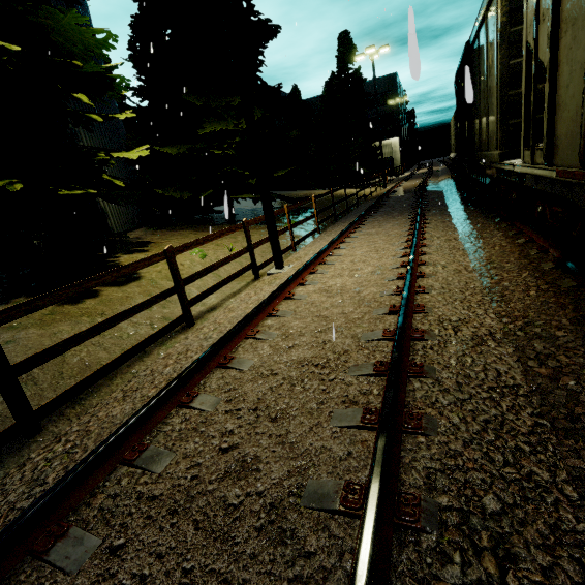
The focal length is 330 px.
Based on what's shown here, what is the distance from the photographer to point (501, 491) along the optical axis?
1956 mm

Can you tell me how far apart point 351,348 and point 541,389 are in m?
1.70

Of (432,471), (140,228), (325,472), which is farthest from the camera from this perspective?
(140,228)

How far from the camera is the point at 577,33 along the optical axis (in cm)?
323

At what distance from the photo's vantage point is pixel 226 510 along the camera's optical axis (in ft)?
6.99

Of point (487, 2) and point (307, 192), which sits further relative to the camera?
point (307, 192)

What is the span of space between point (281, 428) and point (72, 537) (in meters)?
1.50

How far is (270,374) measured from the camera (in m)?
3.54

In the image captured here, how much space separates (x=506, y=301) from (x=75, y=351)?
19.1 ft

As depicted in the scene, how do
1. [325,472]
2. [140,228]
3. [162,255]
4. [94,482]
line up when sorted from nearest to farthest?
[325,472] → [94,482] → [162,255] → [140,228]

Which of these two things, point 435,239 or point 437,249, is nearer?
point 437,249

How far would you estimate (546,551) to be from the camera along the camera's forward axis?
1.66 meters

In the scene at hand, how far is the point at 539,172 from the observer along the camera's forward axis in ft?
15.2

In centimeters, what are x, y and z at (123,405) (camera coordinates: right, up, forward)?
(-181, -121, 356)

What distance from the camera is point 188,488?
2344 mm

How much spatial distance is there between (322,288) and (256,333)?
6.06ft

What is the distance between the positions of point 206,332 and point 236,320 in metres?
0.49

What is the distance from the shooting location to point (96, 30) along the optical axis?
20.1ft

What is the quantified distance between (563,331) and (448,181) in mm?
21877

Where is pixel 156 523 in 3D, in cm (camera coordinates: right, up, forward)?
(-87, -147, 213)

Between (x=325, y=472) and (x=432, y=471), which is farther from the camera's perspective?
(x=325, y=472)

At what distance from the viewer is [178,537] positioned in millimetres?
2016

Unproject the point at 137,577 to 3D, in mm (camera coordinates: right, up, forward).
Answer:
(-851, -1563, 1846)
